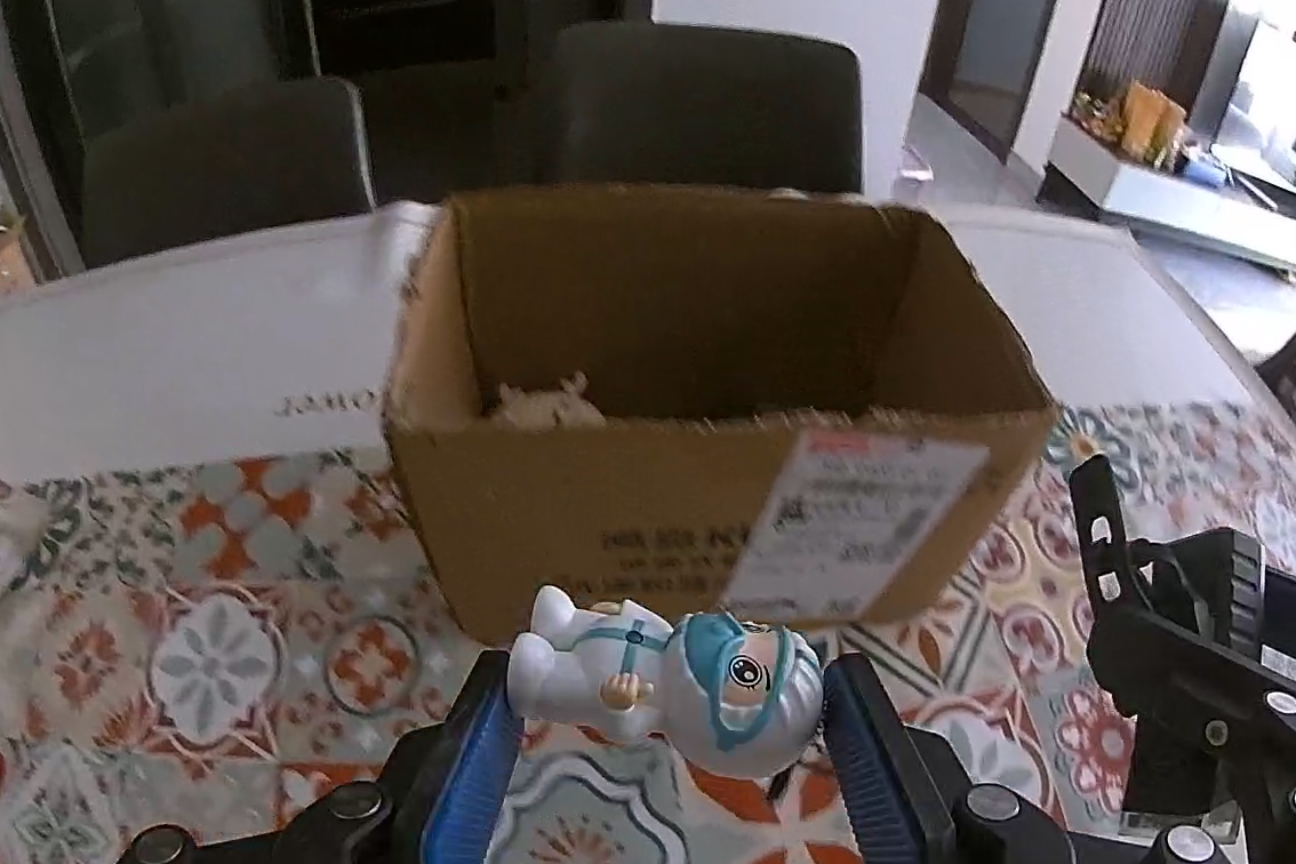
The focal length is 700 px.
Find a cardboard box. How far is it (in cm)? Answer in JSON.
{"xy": [809, 383], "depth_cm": 40.9}
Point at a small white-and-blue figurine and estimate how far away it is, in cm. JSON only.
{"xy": [734, 693], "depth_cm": 10.5}
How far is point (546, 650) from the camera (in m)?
0.11
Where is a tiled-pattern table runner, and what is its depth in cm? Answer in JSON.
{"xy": [213, 646], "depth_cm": 31.1}
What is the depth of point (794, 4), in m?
1.17
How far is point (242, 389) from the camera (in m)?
0.43
